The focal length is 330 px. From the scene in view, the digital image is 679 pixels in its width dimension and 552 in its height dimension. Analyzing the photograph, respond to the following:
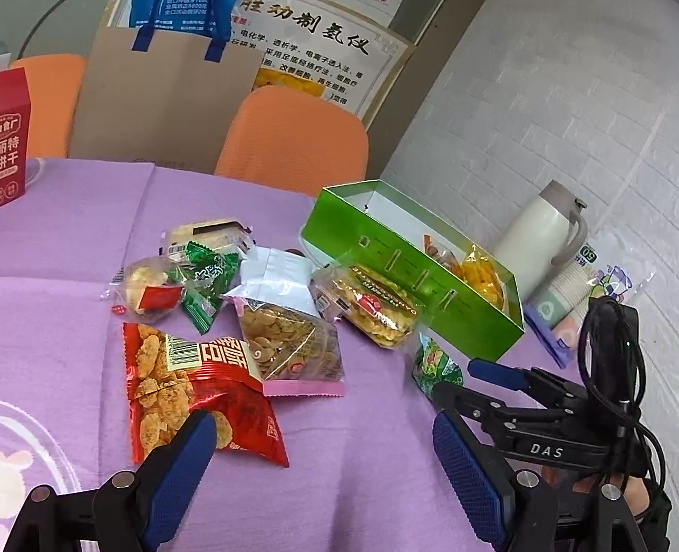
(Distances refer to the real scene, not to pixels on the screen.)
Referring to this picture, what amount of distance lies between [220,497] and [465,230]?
853 mm

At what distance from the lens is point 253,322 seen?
205 mm

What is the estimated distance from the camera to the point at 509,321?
0.31 m

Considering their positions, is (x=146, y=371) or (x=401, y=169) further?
(x=401, y=169)

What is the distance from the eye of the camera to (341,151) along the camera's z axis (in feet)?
2.50

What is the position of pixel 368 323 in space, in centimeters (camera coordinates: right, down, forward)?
(2.5, 4.1, 27.9)

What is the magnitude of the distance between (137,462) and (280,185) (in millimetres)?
681

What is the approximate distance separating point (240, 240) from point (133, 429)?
0.19 m

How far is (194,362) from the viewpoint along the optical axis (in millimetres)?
144

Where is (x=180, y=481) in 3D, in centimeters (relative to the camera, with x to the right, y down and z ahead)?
(-4.4, 5.6, 6.9)

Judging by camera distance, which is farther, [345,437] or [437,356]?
[437,356]

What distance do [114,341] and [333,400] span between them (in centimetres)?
15.8

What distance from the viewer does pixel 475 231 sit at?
2.664 feet

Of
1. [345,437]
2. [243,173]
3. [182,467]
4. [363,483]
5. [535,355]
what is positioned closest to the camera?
[182,467]

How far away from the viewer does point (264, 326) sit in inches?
8.00

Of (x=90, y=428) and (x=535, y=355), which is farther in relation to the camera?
(x=535, y=355)

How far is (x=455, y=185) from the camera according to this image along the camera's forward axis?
2.919 feet

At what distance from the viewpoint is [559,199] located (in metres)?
0.51

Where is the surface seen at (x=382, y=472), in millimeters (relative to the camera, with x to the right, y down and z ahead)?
(30, 128, 185)

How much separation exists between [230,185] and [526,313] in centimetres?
57.2

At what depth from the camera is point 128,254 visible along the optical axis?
238 mm

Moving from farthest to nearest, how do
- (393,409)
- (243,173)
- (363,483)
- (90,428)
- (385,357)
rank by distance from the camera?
(243,173), (385,357), (393,409), (363,483), (90,428)

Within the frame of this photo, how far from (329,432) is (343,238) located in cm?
22.7
